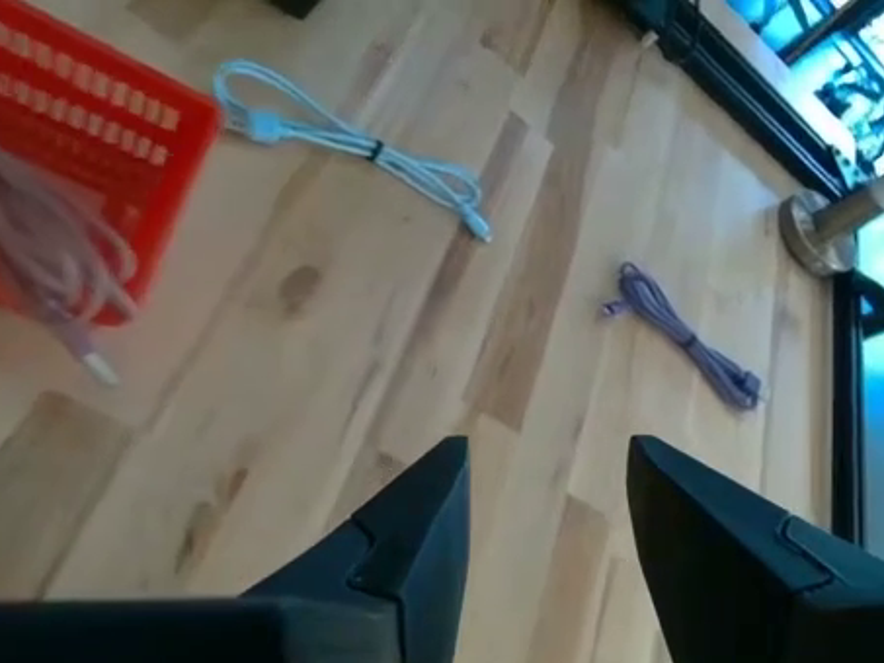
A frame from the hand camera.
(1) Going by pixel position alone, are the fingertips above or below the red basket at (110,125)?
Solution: Below
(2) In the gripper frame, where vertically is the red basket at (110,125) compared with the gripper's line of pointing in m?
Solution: Up by 0.053 m
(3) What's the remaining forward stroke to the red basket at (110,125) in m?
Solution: 0.206 m
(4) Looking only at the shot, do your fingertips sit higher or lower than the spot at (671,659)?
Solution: Higher
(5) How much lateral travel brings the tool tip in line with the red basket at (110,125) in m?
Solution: Left by 0.186 m
